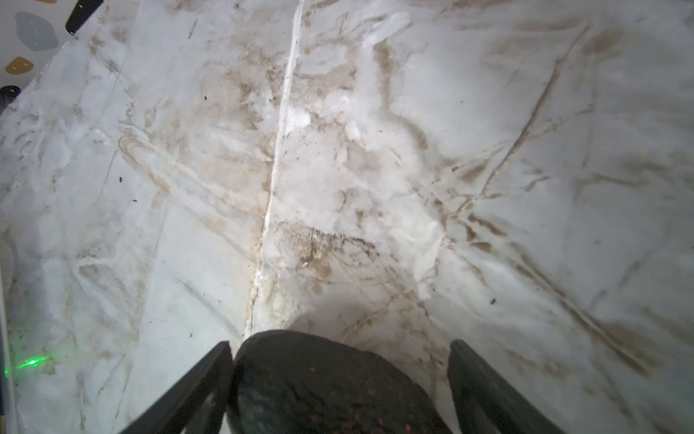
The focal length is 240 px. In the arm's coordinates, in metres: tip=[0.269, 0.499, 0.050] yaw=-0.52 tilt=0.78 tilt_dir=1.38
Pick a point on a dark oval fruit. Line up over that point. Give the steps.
Dark oval fruit: at (322, 387)
Going straight down, the gripper lands at: (339, 353)
Offset right in the image: about -0.001 m
Offset up in the image: about -0.005 m
Image right, in the arm's axes = (cos(yaw), sin(yaw)) = (cos(-0.52), sin(-0.52)) = (0.868, -0.497)
Image up, in the arm's axes = (-sin(yaw), cos(yaw)) = (0.497, 0.868)
Move = offset right * image right + offset up * image up = -0.001 * (0.868, -0.497) + (-0.005) * (0.497, 0.868) = (-0.003, -0.004) m
New position = tip + move = (0.269, 0.499) + (-0.003, -0.004) = (0.266, 0.495) m
Distance to move = sqrt((-0.003)^2 + (-0.004)^2) = 0.005 m
Already lined up (within 0.02 m)? 0.005 < 0.02, so yes
